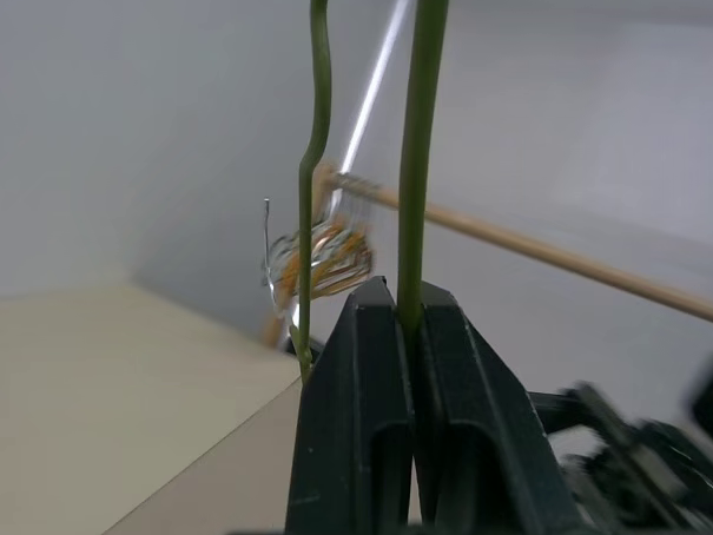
> So how far away from us is point <281, 244> in this picture? Answer in millimetres.
687 millimeters
> what is distance of point <424, 302> to the camera
Answer in millimetres.
76 millimeters
> Point <324, 237> and point <424, 302>: distance? Answer in millimetres.
645 millimeters
